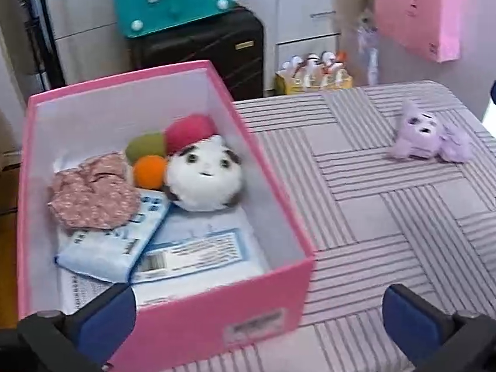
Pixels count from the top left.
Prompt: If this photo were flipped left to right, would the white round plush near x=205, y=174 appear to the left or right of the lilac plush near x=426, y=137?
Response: Right.

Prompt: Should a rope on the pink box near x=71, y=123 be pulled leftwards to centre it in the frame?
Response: No.

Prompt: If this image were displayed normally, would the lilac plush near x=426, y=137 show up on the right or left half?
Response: Right.

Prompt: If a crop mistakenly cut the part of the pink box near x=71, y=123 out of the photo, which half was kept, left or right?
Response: Right.

